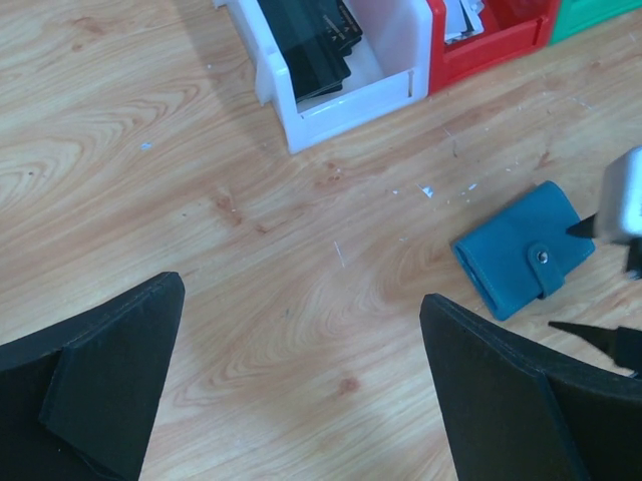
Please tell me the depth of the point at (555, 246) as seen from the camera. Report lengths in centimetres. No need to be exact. 37 centimetres
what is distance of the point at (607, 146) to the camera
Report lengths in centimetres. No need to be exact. 41 centimetres
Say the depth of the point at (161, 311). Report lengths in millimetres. 139 millimetres
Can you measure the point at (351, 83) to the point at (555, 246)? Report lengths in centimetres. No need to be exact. 22 centimetres
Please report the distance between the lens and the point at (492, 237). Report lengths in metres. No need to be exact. 0.36 metres
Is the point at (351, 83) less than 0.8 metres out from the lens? yes
